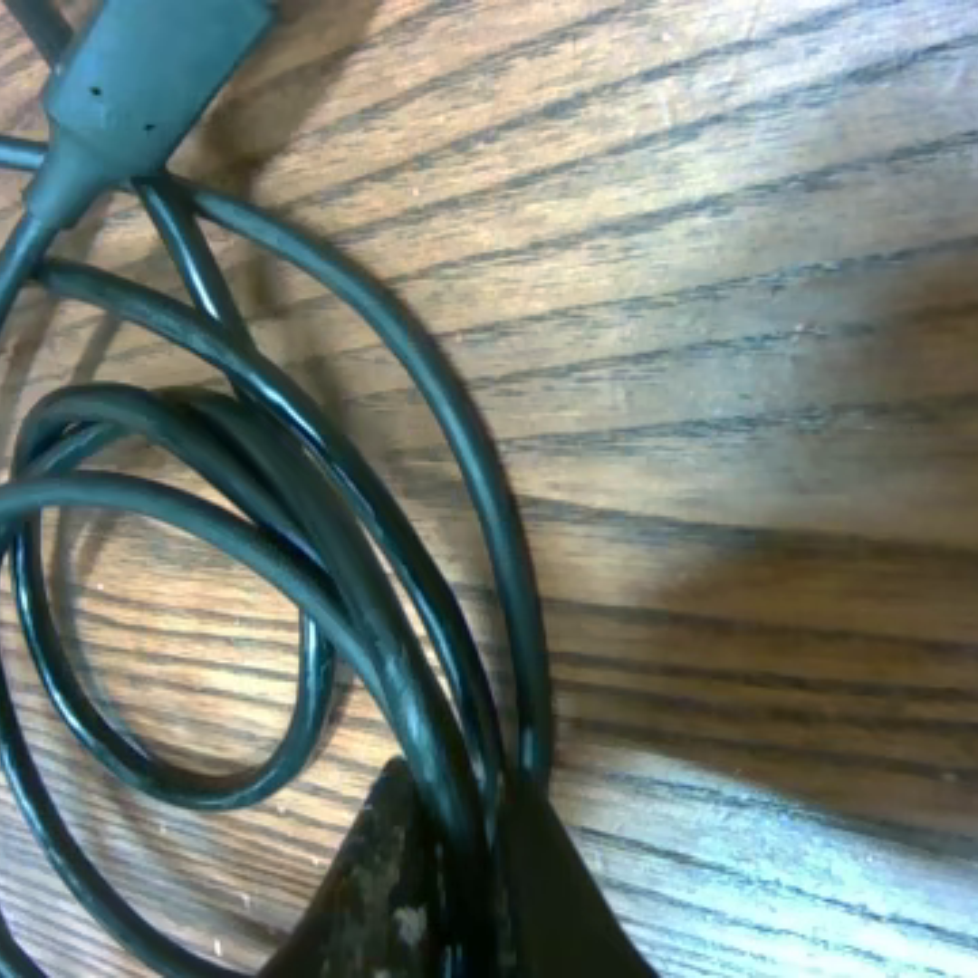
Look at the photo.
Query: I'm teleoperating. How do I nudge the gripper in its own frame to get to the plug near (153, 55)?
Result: 3.6 cm left / 7.4 cm up / 3.4 cm forward
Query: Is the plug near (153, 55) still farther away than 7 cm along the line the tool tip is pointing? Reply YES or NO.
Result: NO
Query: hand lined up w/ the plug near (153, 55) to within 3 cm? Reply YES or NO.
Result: NO
